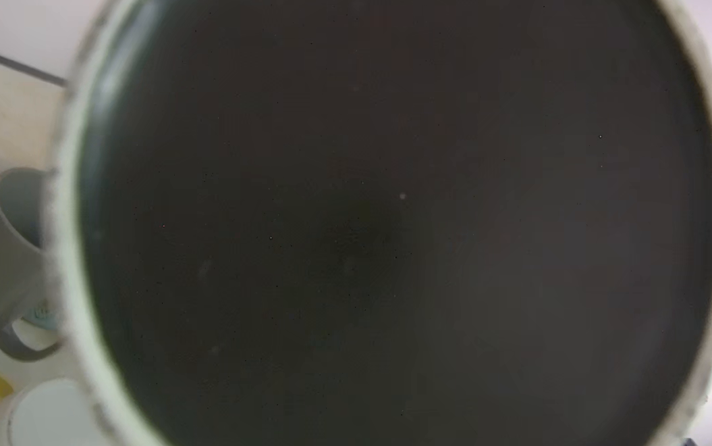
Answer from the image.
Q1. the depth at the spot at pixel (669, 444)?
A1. Roughly 5.5 cm

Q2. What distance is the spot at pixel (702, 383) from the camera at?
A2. Roughly 5.6 cm

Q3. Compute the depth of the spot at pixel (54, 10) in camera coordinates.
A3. Roughly 66.2 cm

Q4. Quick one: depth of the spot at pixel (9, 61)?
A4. Roughly 66.5 cm

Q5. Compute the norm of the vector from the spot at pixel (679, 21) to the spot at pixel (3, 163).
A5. Roughly 61.9 cm

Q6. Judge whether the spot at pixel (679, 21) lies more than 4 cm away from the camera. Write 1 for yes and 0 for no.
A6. 1

